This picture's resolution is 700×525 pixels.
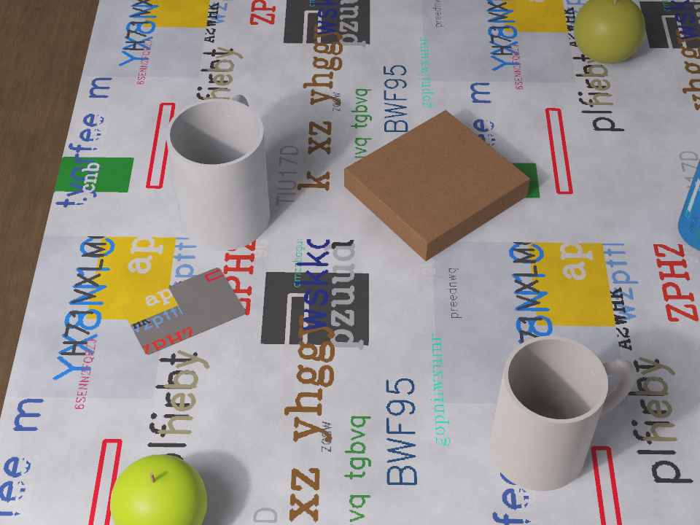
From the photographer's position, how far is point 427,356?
35.13 inches

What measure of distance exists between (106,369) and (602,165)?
46.5 cm

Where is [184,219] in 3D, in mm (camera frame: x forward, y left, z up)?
(950, 137, 35)

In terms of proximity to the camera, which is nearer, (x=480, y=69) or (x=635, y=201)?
(x=635, y=201)

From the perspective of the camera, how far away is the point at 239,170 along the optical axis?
2.927ft

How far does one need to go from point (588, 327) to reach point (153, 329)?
1.127ft

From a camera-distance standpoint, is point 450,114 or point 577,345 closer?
point 577,345

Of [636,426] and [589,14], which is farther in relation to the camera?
[589,14]

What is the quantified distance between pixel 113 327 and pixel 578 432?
37.3 cm

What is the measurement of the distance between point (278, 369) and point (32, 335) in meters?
0.197

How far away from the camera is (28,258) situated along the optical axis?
2.068 meters

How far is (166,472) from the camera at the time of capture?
0.762 meters

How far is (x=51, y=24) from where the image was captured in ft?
8.126

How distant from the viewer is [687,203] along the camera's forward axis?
0.944m

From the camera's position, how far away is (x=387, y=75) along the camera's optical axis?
3.593 feet

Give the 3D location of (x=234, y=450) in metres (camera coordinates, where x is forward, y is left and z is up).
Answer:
(0.839, 0.084, -0.137)

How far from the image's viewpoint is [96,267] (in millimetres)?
946
